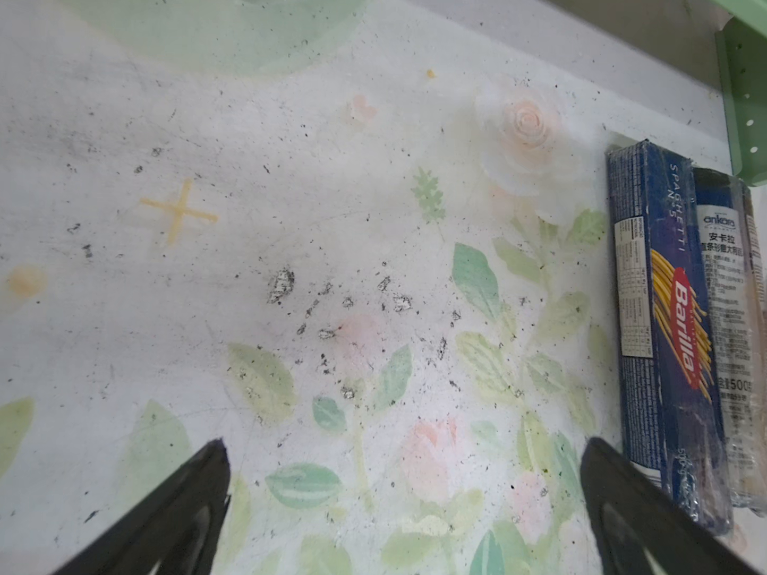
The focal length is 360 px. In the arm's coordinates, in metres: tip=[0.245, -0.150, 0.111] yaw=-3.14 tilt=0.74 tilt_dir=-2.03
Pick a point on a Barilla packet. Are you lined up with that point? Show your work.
Barilla packet: pixel (666, 326)
Where the gripper would land, going straight down: (338, 397)
Gap right in the image ≈ 0.227 m
Gap up in the image ≈ 0.033 m
Image right, in the arm's axes = (cos(yaw), sin(yaw)) = (cos(-3.14), sin(-3.14)) = (-1.000, -0.002)
Image up, in the arm's axes = (-sin(yaw), cos(yaw)) = (0.002, -1.000)
Move = gap right × image right + gap up × image up = 0.227 × (-1.000, -0.002) + 0.033 × (0.002, -1.000) = (-0.227, -0.033) m
Target = tip + move = (0.245, -0.150) + (-0.227, -0.033) = (0.018, -0.183) m
Length of the move = √((-0.227)² + (-0.033)²) = 0.229 m
Lined up (within 0.02 m)? 0.229 ≥ 0.02, so no
